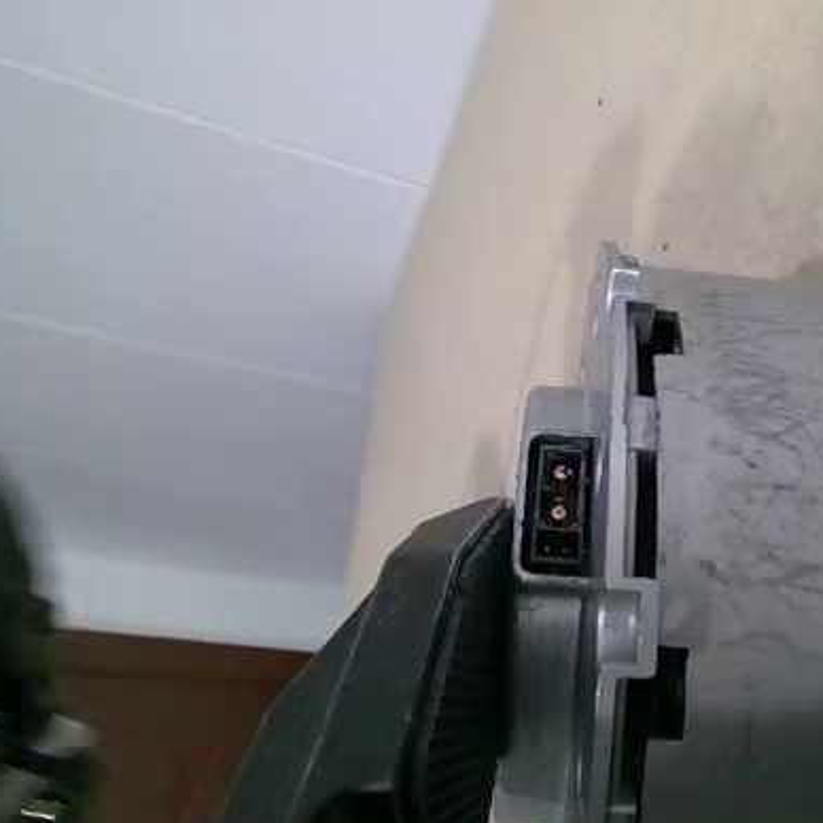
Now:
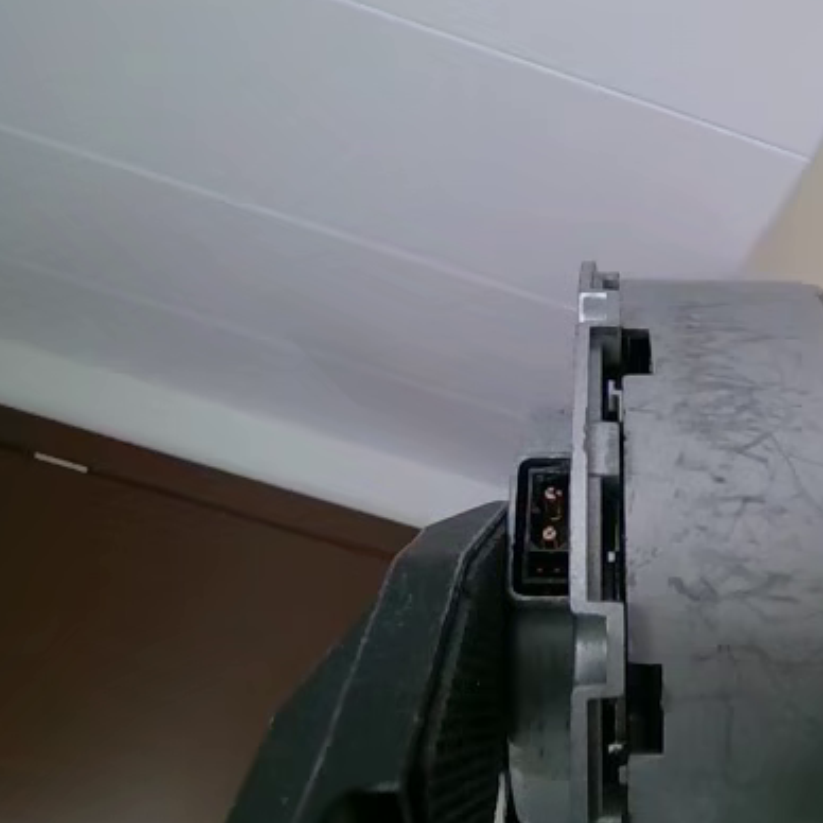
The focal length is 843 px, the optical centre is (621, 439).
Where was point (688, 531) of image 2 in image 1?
moved
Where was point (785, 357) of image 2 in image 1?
moved
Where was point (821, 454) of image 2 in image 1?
moved
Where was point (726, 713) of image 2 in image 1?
moved
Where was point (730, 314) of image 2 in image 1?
moved
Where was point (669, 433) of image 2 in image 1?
moved
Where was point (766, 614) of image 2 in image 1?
moved
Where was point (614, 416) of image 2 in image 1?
on the gripper
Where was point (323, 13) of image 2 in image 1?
out of view
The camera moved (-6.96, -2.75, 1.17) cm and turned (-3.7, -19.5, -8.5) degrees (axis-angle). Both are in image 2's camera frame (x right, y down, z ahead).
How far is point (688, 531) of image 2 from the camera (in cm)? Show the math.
Same point in image 1: it moved, so can't triangulate
Depth by eye ≈ 8.3 cm
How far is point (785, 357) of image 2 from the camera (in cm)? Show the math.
Same point in image 1: it moved, so can't triangulate
Depth by eye ≈ 10.0 cm
